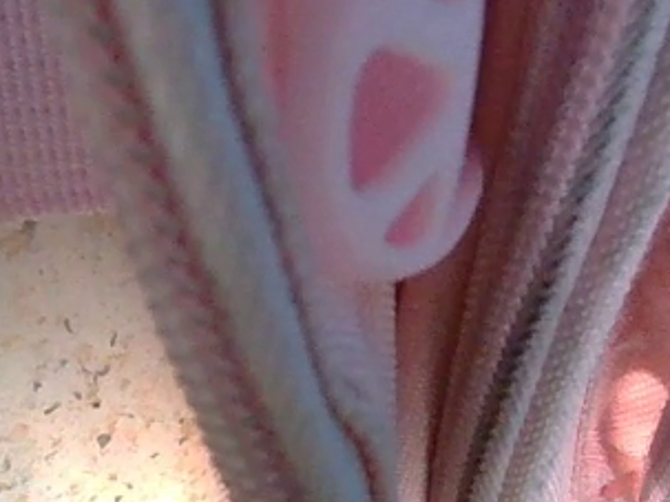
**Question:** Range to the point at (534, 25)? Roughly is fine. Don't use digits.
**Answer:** Eight centimetres

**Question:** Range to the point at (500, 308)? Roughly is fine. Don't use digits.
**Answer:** Nine centimetres

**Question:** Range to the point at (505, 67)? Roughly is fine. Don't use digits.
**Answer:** Eight centimetres

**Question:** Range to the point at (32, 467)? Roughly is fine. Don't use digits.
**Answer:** Twelve centimetres

